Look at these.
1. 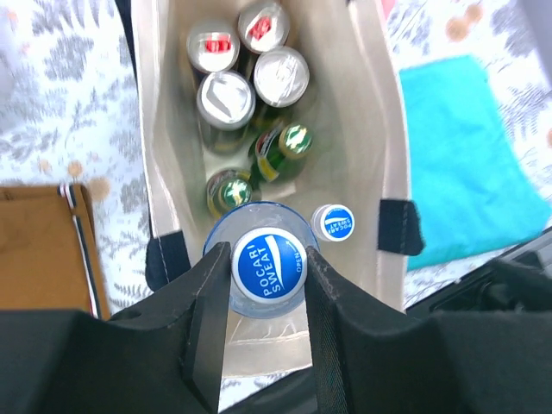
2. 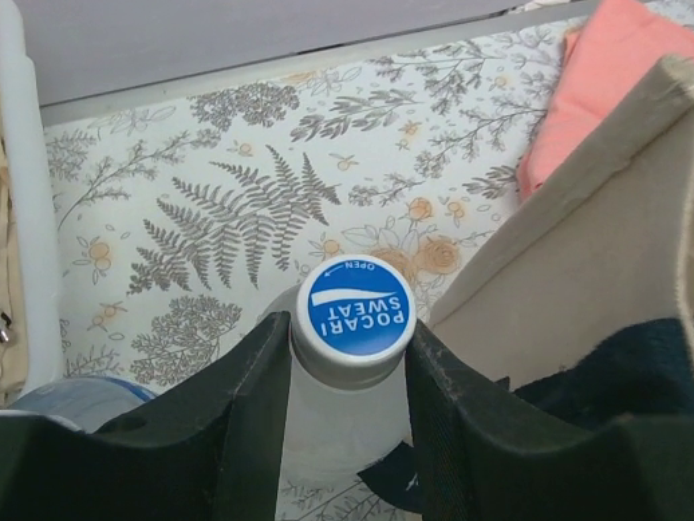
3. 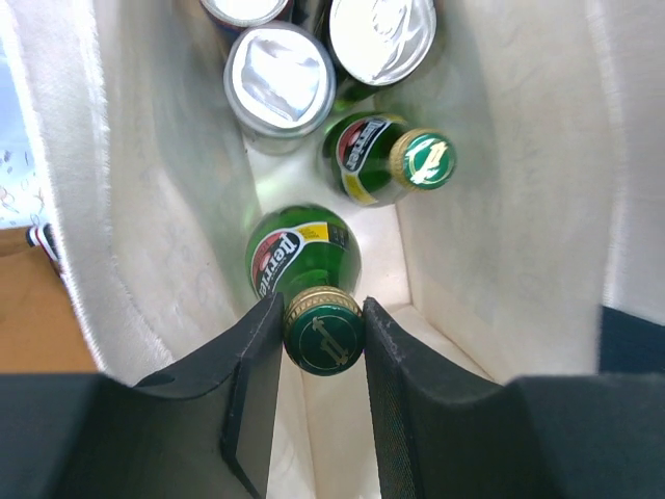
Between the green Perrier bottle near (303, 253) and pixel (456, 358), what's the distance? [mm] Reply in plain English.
A string stretched from the green Perrier bottle near (303, 253) to pixel (456, 358) would measure 158 millimeters.

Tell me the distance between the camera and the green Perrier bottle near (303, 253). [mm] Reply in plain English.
The estimated depth of the green Perrier bottle near (303, 253) from the camera is 183 millimeters.

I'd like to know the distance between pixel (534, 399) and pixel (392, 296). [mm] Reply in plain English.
The distance separating pixel (534, 399) and pixel (392, 296) is roughly 359 millimeters.

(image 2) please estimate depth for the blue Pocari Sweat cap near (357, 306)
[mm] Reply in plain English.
The range from the camera to the blue Pocari Sweat cap near (357, 306) is 125 millimeters.

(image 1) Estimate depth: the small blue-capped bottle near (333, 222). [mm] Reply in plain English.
The distance between the lens and the small blue-capped bottle near (333, 222) is 271 millimeters.

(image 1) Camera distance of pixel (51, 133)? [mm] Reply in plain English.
Pixel (51, 133) has a depth from the camera of 435 millimeters.

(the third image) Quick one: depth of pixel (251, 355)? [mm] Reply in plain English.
From the lens, pixel (251, 355) is about 90 millimeters away.

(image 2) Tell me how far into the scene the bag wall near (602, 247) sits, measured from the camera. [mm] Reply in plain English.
The z-distance from the camera to the bag wall near (602, 247) is 143 millimeters.

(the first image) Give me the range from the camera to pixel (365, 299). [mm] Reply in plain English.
The range from the camera to pixel (365, 299) is 86 millimeters.

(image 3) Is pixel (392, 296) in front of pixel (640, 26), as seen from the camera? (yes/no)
no

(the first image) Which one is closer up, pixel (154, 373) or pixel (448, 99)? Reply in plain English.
Between pixel (154, 373) and pixel (448, 99), the lens is nearest to pixel (154, 373).

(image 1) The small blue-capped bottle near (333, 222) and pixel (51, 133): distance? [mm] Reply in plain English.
The small blue-capped bottle near (333, 222) and pixel (51, 133) are 388 millimeters apart.

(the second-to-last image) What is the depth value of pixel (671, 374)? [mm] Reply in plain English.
The camera is separated from pixel (671, 374) by 89 millimeters.

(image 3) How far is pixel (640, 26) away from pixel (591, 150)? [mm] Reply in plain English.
Pixel (640, 26) and pixel (591, 150) are 41 millimeters apart.

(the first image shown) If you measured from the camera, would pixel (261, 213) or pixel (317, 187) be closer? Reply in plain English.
For pixel (261, 213) versus pixel (317, 187), closer to the camera is pixel (261, 213).

